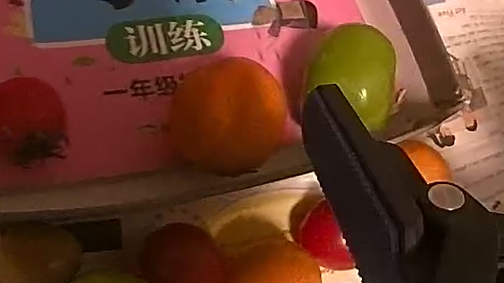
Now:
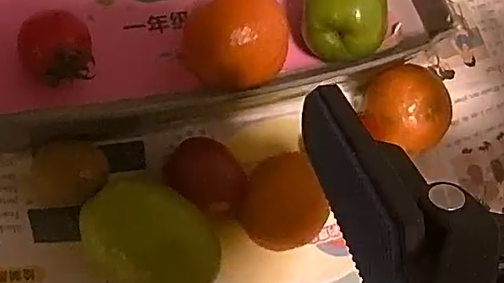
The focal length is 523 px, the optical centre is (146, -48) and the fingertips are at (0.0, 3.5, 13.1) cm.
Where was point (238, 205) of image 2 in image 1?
out of view
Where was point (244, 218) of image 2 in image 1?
out of view
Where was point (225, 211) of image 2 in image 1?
out of view
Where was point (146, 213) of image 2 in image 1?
out of view
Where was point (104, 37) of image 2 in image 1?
[80, 106]
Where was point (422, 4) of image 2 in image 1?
[428, 68]
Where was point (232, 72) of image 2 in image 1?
[221, 148]
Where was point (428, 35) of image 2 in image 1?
[433, 106]
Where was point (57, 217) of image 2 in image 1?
out of view
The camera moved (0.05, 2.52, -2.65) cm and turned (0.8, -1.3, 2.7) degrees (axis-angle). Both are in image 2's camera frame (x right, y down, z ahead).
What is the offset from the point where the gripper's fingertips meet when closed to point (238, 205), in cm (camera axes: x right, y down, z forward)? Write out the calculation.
In image 1: out of view, so can't triangulate
Estimated depth ≈ 17.2 cm
Right of the camera ≈ 3.3 cm
Down from the camera ≈ 9.2 cm
Offset = (right, down, depth) − fingertips = (3.3, 9.2, 17.2) − (0.0, 3.5, 13.1) = (3.3, 5.7, 4.1) cm
If I closed now, would that point be between the fingertips? no
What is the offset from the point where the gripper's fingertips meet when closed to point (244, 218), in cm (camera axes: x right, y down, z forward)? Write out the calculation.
In image 1: out of view, so can't triangulate
Estimated depth ≈ 16.7 cm
Right of the camera ≈ 3.5 cm
Down from the camera ≈ 9.5 cm
Offset = (right, down, depth) − fingertips = (3.5, 9.5, 16.7) − (0.0, 3.5, 13.1) = (3.5, 6.0, 3.6) cm
If I closed now, would that point be between the fingertips? no
